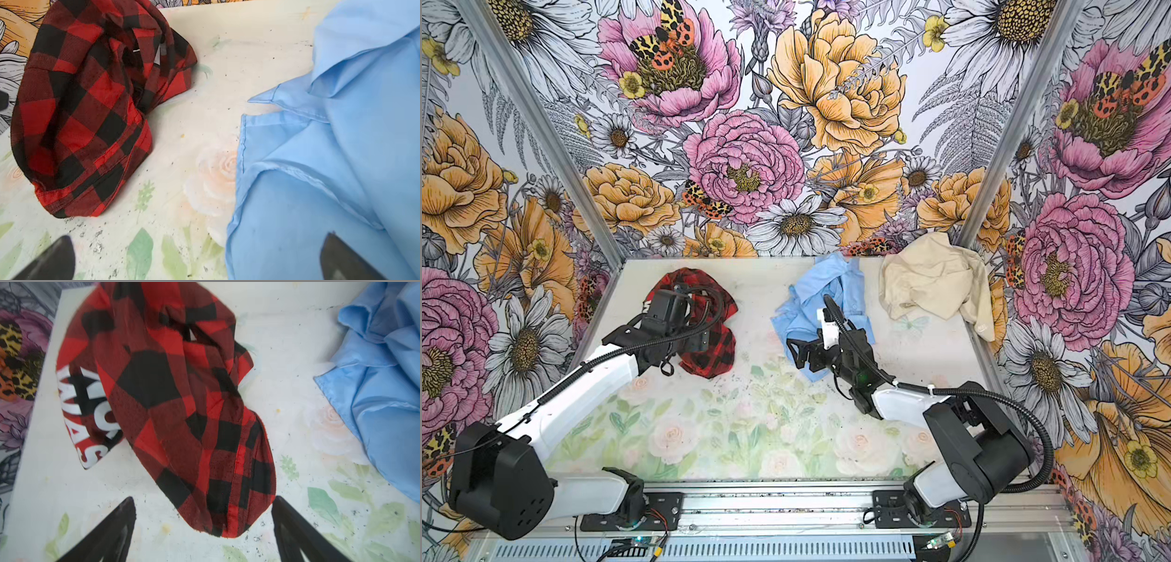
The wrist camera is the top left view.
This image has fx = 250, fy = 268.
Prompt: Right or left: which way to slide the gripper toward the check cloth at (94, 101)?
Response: left

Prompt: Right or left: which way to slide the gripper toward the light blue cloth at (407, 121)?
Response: right

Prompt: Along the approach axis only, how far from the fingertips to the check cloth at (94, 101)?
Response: about 25cm

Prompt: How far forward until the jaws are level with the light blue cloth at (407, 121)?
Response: about 7cm

